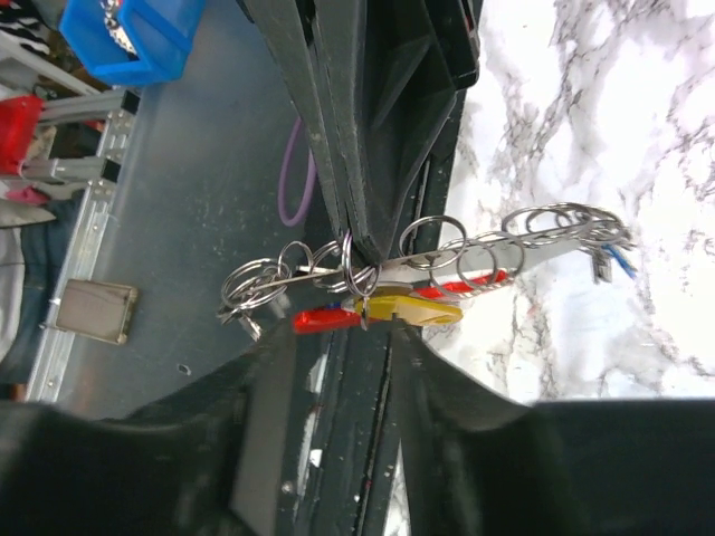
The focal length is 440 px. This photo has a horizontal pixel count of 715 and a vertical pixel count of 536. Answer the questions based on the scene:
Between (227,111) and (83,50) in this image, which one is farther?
(83,50)

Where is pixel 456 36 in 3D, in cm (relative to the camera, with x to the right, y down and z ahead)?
(3.4, -8.4, 15.6)

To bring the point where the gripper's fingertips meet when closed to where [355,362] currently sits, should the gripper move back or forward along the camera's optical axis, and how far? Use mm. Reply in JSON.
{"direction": "forward", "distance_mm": 276}

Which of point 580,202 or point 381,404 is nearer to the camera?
point 580,202

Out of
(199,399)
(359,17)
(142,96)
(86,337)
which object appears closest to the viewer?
(199,399)

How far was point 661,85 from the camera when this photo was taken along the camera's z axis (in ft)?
1.14

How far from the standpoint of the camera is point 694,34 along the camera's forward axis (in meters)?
0.34

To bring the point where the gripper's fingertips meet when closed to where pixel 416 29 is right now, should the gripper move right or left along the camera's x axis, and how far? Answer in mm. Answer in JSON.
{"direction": "right", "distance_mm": 25}

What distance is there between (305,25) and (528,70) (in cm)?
34.8

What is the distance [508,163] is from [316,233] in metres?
0.21

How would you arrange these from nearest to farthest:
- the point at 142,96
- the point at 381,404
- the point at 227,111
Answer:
1. the point at 381,404
2. the point at 227,111
3. the point at 142,96

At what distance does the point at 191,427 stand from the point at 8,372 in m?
1.01

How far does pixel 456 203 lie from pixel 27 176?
79.1 centimetres

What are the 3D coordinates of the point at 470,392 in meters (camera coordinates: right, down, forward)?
(0.021, 0.024, 0.085)

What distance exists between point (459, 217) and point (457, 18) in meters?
0.26

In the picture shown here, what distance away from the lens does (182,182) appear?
0.61 m

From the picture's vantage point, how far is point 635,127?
35.1 cm

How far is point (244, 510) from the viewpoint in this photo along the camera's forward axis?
0.08 metres

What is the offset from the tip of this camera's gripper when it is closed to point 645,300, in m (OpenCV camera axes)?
(0.217, 0.003, 0.173)

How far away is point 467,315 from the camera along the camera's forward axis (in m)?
0.38

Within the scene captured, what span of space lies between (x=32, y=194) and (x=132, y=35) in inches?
49.59

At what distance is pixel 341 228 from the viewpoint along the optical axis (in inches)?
5.00

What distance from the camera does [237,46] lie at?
0.61 meters

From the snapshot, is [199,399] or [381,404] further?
[381,404]

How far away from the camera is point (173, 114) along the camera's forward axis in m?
0.65

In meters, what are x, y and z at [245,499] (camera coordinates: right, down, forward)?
(-0.022, 0.043, 0.082)

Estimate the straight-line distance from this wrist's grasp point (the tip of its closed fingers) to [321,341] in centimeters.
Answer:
30.2
